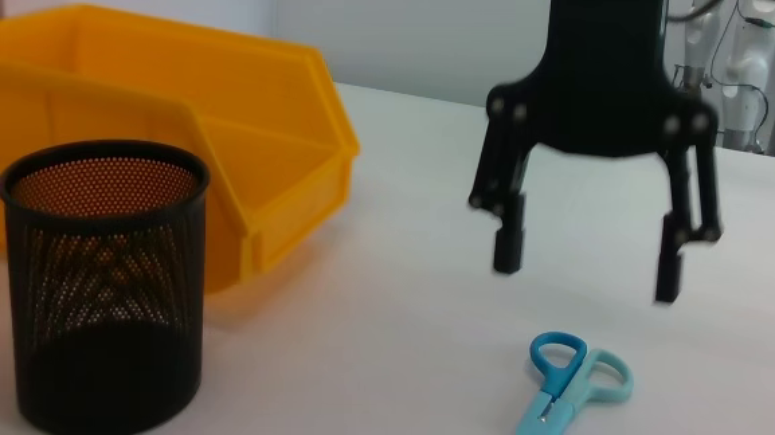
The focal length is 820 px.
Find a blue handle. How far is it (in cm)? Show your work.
Pixel: (556, 375)
Opposite edges: (530, 344), (575, 374)
Apparent size = √((575 − 530)² + (374 − 344)²) = 54 px
True size ≈ 2.8 cm
Distance = focal length × true size / apparent size = 820 × 2.8 / 54 = 42.5 cm
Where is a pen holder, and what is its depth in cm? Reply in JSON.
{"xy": [102, 355], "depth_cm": 33.1}
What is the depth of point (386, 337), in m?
0.43
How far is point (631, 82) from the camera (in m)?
0.33
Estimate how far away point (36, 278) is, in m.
0.32
